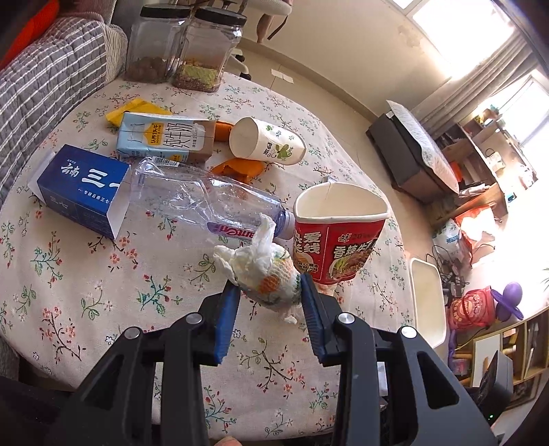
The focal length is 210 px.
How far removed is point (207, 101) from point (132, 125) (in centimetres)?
16.3

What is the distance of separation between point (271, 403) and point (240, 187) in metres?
0.23

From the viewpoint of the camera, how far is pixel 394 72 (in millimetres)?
1189

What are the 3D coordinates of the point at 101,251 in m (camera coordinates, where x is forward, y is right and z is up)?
(0.158, -0.167, -0.023)

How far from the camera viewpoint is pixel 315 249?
0.20 meters

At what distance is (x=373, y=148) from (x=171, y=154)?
147.5 cm

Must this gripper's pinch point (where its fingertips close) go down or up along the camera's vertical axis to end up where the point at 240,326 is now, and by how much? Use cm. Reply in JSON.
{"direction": "down", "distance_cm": 6.4}

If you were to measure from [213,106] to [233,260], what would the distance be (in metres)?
0.31

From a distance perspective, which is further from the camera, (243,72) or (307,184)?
(243,72)

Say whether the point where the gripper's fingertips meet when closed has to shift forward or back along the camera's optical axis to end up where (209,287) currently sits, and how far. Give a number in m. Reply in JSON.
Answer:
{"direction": "forward", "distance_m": 0.064}

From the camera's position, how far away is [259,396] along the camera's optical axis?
0.17 m

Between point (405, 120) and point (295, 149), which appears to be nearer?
point (295, 149)

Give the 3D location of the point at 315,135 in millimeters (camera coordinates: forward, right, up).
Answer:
(409, 94, 193)

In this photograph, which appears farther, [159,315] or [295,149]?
[295,149]

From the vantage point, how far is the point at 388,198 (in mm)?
1062

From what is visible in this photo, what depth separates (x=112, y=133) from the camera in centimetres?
20.1

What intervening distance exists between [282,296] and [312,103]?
54.07 inches

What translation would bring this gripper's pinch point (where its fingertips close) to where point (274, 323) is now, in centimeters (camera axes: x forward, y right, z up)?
(7.8, 0.5, -6.6)

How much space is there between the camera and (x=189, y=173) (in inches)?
7.81

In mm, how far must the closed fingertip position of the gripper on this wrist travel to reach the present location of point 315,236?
79

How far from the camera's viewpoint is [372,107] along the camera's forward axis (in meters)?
1.55

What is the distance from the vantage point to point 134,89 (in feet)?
0.81

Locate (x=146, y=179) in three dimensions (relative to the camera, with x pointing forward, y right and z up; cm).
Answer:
(17.0, -11.6, 4.5)

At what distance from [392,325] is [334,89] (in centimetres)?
183.1

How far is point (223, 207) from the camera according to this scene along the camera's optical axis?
194mm

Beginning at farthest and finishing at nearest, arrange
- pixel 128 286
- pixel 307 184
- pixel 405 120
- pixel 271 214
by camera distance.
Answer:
pixel 405 120
pixel 307 184
pixel 271 214
pixel 128 286

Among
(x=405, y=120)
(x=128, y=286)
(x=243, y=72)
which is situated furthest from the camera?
(x=405, y=120)
